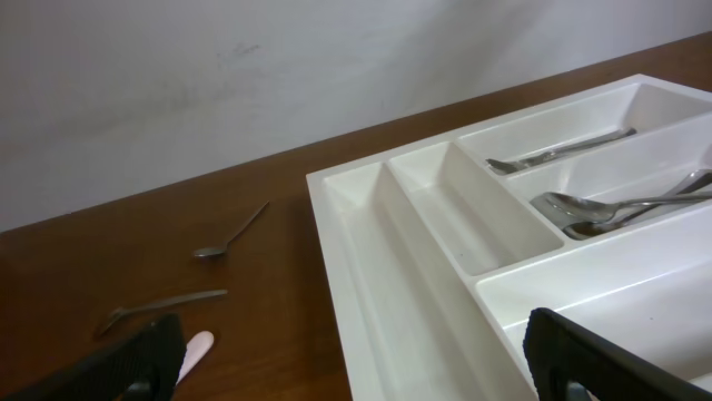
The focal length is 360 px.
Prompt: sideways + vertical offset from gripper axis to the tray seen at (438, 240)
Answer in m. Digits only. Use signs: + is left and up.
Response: [-0.064, -0.079]

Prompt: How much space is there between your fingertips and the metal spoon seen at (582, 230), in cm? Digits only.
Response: 29.2

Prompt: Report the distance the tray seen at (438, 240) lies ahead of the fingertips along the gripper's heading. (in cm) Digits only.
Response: 17.0

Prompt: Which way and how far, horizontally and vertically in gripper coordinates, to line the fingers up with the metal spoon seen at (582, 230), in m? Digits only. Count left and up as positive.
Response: [-0.195, -0.087]

